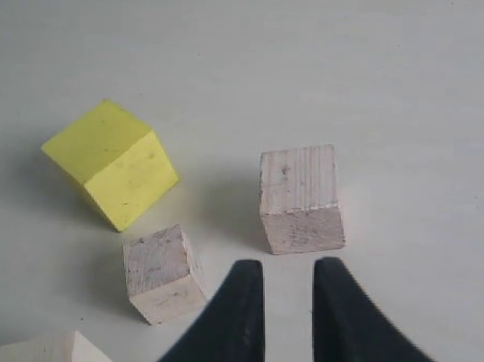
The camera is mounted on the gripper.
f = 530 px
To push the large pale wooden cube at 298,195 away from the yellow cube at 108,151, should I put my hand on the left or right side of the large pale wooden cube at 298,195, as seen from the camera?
left

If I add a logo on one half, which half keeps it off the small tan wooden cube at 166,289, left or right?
right

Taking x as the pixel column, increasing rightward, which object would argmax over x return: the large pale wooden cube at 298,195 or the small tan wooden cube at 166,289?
the large pale wooden cube

